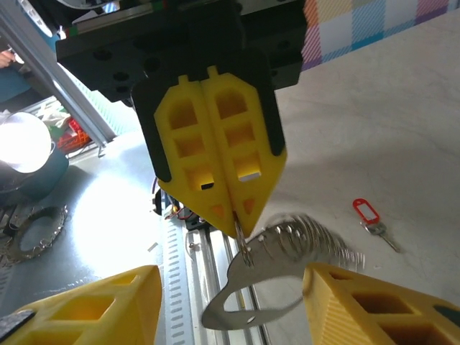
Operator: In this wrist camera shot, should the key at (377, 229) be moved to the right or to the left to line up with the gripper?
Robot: Left
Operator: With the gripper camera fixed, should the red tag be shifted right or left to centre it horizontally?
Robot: Left
